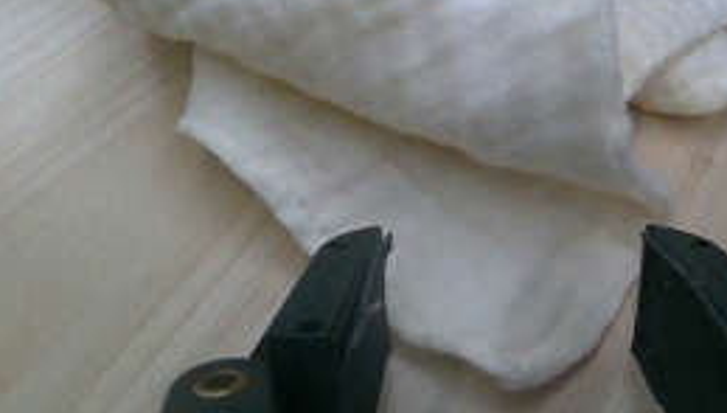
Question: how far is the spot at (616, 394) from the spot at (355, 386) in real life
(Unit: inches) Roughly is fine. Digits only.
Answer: 2

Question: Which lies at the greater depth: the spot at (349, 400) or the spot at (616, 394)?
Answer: spot at (616, 394)

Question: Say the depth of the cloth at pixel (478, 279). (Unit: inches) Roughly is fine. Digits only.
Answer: 4

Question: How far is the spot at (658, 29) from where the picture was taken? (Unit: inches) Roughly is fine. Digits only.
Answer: 5

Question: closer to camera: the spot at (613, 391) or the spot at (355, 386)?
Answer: spot at (355, 386)

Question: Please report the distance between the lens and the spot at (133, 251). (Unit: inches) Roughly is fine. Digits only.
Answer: 5

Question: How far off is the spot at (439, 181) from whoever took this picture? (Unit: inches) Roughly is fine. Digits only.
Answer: 4

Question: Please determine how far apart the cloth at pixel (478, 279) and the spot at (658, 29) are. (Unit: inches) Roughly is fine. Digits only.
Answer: 3

